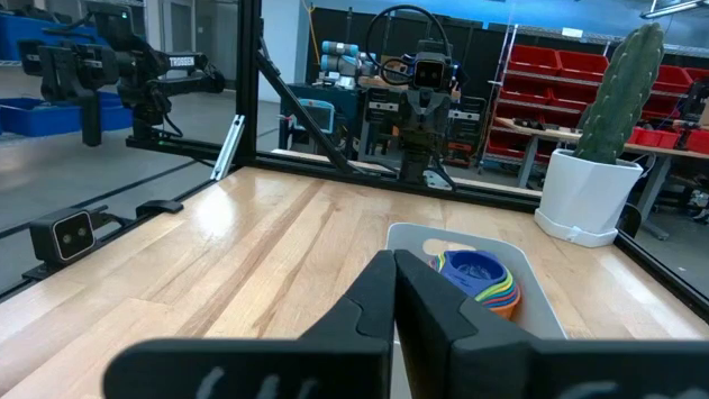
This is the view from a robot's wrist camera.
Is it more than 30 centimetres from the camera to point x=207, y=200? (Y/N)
Y.

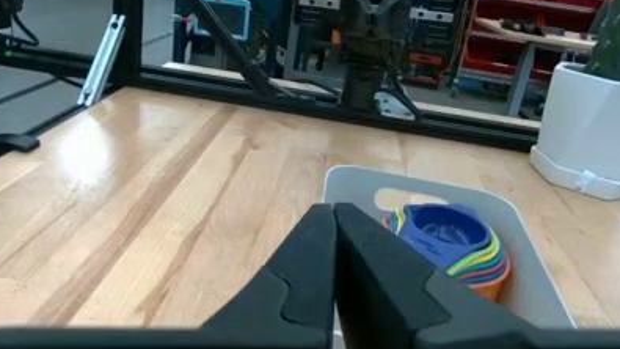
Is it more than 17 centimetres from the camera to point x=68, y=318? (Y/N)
Y.

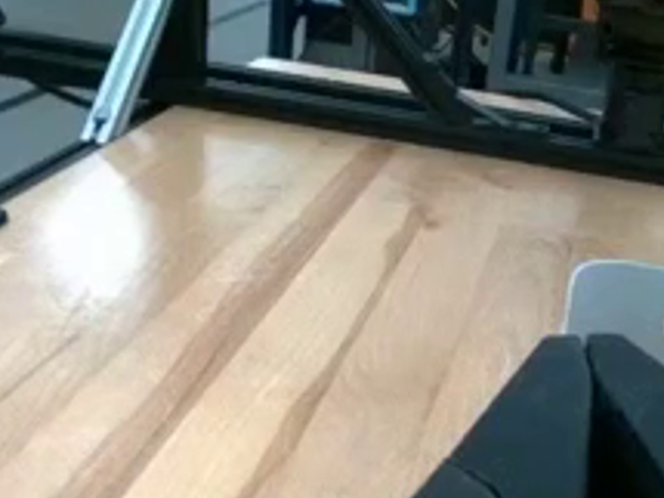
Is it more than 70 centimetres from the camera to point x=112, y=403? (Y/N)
N.

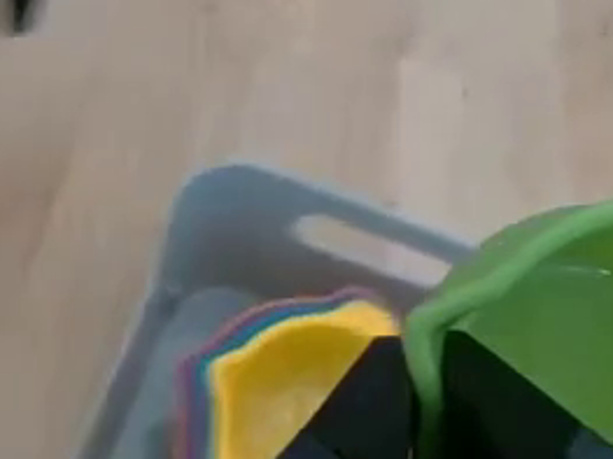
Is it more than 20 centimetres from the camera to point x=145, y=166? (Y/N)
Y.

